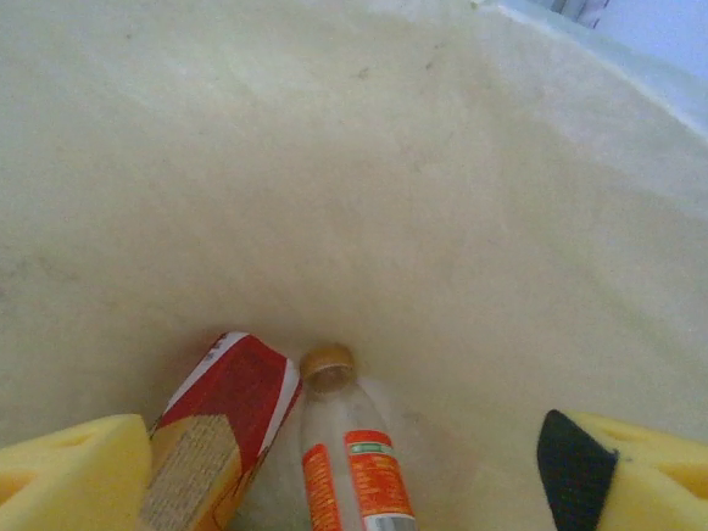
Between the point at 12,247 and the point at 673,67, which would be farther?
the point at 673,67

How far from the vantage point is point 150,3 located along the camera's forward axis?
11.9 cm

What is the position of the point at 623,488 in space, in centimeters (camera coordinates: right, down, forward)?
(3.8, 3.1, 6.9)

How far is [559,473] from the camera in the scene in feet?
0.288

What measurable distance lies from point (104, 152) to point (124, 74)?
29mm

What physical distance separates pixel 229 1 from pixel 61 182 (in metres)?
0.082

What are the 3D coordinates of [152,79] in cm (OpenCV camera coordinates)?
(-5.9, -5.4, 13.6)

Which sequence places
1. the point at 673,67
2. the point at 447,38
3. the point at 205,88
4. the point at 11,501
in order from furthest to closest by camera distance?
the point at 673,67, the point at 205,88, the point at 447,38, the point at 11,501

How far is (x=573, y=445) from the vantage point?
0.270 feet

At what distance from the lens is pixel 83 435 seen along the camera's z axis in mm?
79

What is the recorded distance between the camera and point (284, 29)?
0.128m

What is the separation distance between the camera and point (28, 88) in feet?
0.416

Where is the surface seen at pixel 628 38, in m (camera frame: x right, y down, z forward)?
(0.137, -0.113, 0.239)

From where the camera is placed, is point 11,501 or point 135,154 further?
point 135,154

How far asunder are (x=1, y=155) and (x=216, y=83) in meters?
0.067

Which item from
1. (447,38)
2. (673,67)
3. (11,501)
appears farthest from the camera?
(673,67)

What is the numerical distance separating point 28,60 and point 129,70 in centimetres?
2.5

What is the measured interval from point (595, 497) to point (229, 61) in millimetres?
134

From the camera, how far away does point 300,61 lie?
0.441ft

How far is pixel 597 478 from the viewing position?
0.076m

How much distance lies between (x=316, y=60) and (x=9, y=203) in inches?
4.23

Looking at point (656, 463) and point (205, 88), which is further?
point (205, 88)

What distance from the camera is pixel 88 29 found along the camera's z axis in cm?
12.2
